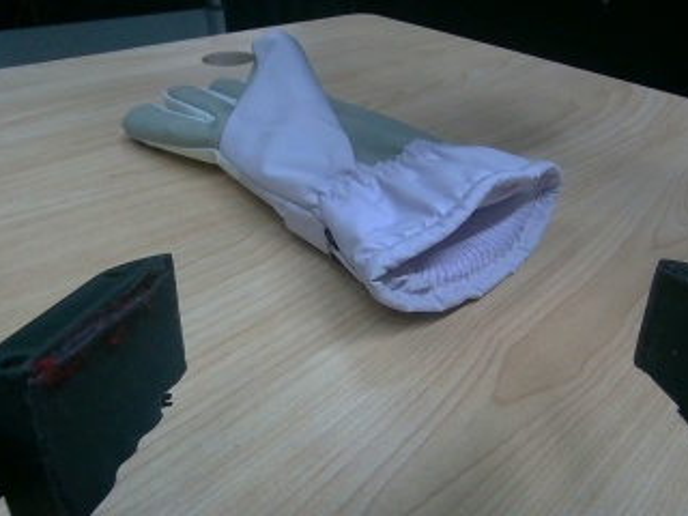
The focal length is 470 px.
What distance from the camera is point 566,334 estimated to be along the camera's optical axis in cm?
17.2

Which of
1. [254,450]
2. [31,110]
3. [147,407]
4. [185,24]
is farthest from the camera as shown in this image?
[185,24]

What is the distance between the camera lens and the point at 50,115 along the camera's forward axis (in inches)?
13.01

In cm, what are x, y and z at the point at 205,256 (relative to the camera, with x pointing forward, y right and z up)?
(20.7, -6.0, 0.0)

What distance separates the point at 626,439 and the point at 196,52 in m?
0.468

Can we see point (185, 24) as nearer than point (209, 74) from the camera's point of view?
No

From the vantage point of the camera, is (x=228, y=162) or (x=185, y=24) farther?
(x=185, y=24)

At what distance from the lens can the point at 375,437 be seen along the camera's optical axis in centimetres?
13.9

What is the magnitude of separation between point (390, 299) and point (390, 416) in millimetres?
39

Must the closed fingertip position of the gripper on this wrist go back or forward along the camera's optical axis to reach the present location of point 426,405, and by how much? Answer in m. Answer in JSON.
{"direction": "forward", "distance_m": 0.035}

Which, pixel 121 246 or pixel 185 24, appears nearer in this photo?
pixel 121 246

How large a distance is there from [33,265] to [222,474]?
13.3cm

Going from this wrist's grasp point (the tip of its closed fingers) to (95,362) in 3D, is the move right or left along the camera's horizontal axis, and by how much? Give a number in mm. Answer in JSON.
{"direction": "left", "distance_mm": 49}

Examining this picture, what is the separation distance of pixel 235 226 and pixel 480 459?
0.489 feet

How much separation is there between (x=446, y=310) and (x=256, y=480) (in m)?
0.093

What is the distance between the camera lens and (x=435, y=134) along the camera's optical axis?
1.018 feet

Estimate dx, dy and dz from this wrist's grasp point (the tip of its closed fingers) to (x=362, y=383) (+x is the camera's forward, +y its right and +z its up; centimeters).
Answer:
(4.2, -0.9, -3.4)

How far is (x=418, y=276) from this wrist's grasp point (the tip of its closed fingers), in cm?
6.0

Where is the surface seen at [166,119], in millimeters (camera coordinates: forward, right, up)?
(273, -102, 80)

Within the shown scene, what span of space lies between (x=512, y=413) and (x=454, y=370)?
0.076 feet

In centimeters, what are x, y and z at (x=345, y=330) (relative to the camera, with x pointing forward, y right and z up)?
(17.4, 0.1, -2.7)

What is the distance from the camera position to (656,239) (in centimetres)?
22.0

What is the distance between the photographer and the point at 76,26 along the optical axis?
3.149 feet

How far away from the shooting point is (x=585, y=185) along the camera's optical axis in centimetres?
26.0

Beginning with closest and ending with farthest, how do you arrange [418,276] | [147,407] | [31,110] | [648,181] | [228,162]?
[147,407], [418,276], [228,162], [648,181], [31,110]

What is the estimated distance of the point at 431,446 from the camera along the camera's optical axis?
0.137 meters

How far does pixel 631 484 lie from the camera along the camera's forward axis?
0.127 m
